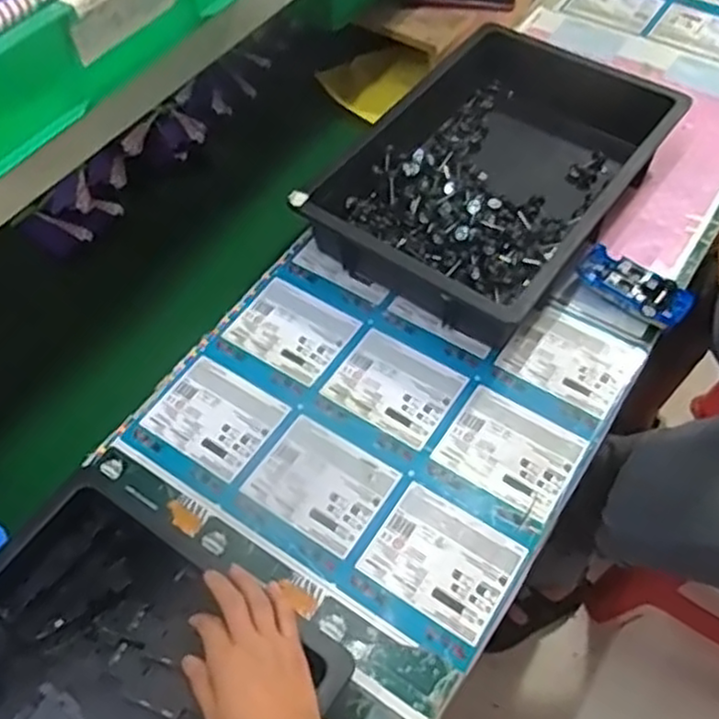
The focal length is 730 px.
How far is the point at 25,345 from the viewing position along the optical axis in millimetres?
938

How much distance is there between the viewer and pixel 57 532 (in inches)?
25.70

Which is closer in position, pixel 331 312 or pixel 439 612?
pixel 439 612

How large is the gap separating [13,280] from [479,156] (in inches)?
25.17

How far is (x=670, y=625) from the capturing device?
1.195 metres

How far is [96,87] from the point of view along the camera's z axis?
1.766 ft

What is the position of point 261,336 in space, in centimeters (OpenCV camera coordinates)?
(-11.7, -2.7, 86.5)

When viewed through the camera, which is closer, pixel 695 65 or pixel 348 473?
pixel 348 473

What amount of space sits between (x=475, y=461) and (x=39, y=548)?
429 millimetres

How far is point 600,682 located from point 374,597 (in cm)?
75.5

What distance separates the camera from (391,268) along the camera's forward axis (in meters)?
0.889

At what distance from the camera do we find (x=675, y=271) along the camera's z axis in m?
0.912

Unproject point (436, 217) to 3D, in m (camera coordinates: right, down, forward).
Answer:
(0.095, -0.177, 0.902)

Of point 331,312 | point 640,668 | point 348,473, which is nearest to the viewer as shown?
point 348,473

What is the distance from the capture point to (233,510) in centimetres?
74.3

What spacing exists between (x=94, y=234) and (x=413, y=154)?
1.444ft

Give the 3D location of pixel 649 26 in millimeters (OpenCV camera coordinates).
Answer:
(483, -555, 1208)

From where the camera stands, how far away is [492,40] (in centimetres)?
105.5

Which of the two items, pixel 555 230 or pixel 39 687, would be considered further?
pixel 555 230

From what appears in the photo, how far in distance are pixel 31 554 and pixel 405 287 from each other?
50.2 cm

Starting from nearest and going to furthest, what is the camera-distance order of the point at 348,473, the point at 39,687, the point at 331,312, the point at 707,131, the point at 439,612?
the point at 39,687 < the point at 439,612 < the point at 348,473 < the point at 331,312 < the point at 707,131

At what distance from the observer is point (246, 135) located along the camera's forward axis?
1076mm

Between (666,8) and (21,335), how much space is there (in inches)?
45.26
